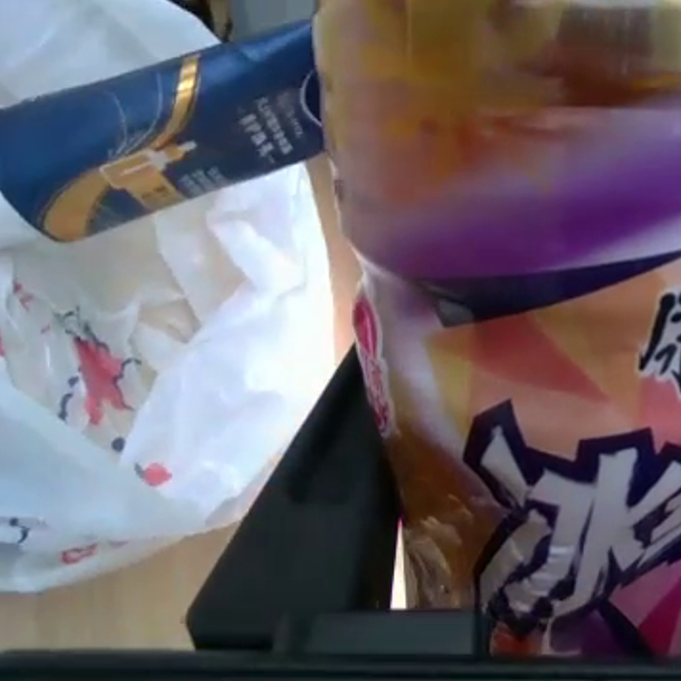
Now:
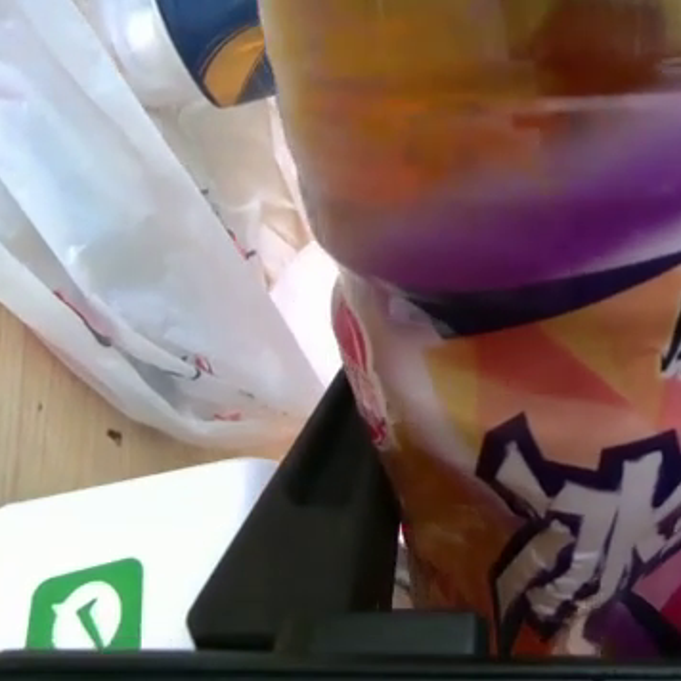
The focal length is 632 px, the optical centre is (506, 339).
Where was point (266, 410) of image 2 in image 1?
[116, 543]
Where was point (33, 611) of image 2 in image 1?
out of view
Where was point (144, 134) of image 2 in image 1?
out of view
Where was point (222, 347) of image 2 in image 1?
[53, 503]
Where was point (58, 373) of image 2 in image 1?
out of view
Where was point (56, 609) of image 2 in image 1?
out of view
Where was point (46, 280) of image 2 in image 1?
out of view
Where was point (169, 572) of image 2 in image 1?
out of view
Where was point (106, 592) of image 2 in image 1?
out of view
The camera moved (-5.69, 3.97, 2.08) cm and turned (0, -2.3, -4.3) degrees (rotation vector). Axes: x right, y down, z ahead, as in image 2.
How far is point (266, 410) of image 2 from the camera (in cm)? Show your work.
Same point in image 1: (116, 543)
Lens distortion: small
With the camera's turn undone = (116, 543) rotated by (0, 2.3, 4.3) degrees = (136, 510)
Parallax in x = 136 - 266 = -130 px
Pixels from centre = 136 - 506 = -370 px
Depth = (focal length × move right - pixels from centre × move ahead) / parallax = (632 × (-5.69) - (-370) × 2.08) / (-130) = (-3596.08 - (-769.6)) / (-130) = -2826.48 / (-130) = 21.7 cm
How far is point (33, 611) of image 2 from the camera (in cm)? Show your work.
Same point in image 1: out of view, so can't triangulate
Depth by eye ≈ 10.5 cm
